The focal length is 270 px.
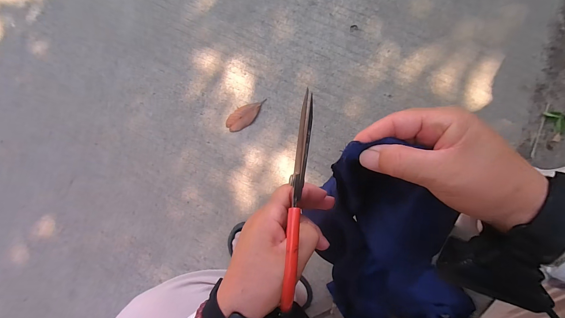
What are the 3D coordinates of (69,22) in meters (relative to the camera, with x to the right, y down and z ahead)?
(-0.723, -0.465, 0.903)

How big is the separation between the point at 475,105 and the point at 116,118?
1052mm

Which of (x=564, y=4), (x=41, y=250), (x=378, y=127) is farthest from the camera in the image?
(x=41, y=250)

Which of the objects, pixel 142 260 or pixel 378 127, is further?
pixel 142 260

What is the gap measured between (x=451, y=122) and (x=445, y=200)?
0.186 ft

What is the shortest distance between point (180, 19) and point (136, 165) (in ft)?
1.56

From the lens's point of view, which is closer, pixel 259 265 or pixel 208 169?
pixel 259 265

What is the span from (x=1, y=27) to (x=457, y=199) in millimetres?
1435

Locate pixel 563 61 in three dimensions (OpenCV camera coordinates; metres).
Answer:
(0.725, -0.253, 0.684)

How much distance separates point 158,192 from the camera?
79.5cm

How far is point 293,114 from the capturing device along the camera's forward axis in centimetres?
76.0

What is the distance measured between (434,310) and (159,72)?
2.991 feet

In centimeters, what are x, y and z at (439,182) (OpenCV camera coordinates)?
(10.8, 1.6, 18.2)

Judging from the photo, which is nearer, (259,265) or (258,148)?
(259,265)

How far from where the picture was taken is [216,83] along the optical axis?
2.624 feet

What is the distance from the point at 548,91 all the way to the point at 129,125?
1.17 m

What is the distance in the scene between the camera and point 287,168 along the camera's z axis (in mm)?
751

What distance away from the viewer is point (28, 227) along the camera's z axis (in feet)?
2.99

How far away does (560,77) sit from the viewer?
0.68 metres

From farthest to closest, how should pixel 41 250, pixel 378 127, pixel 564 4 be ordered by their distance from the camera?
pixel 41 250
pixel 564 4
pixel 378 127

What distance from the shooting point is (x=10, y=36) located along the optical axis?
3.034 feet

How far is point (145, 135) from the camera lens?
829 mm

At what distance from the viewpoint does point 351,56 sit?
2.446 feet
